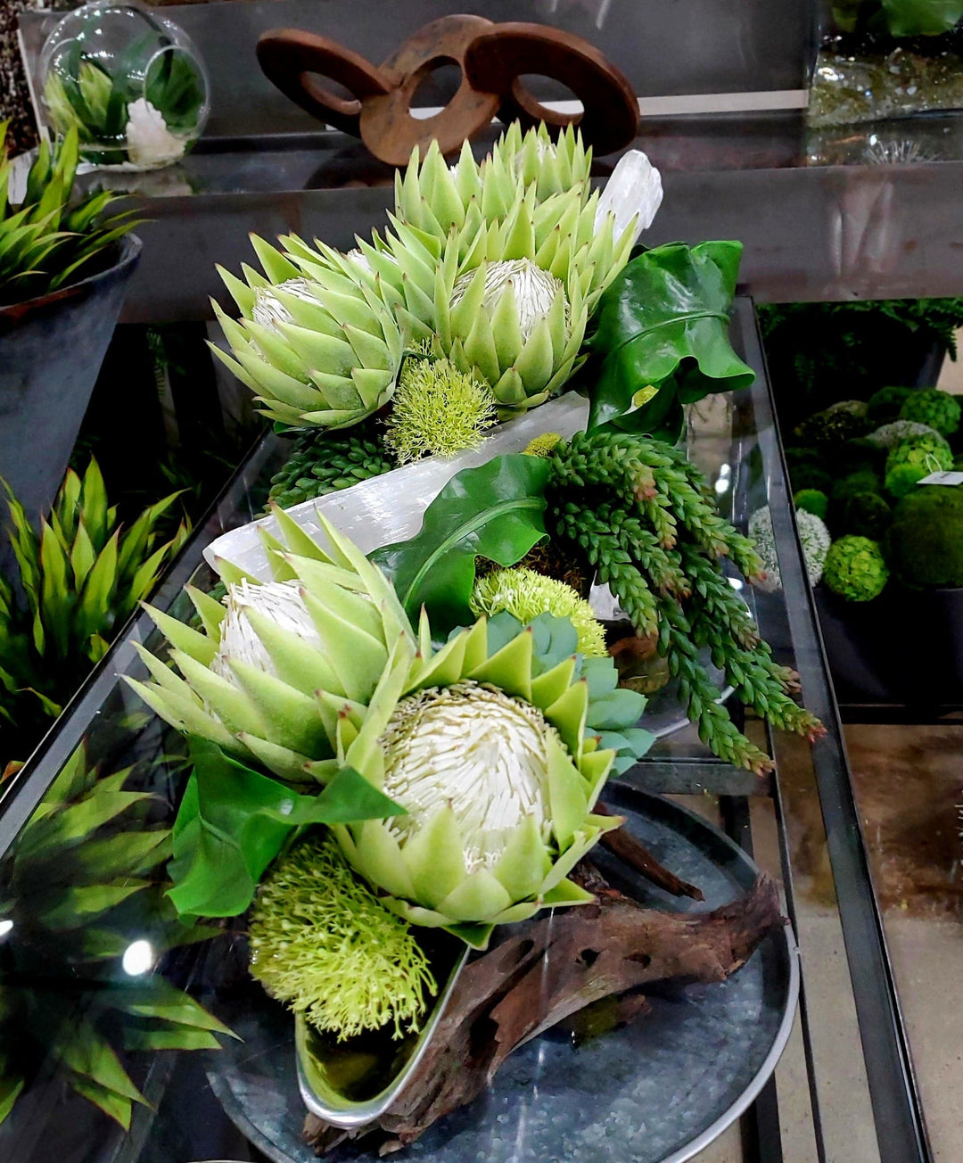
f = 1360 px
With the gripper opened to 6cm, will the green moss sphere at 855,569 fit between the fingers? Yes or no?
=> no
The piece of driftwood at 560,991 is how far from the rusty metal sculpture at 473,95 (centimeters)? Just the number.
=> 110.9
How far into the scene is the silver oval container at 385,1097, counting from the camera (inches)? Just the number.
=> 28.9
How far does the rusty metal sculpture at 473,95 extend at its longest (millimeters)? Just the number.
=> 434
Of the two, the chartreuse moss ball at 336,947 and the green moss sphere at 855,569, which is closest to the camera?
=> chartreuse moss ball
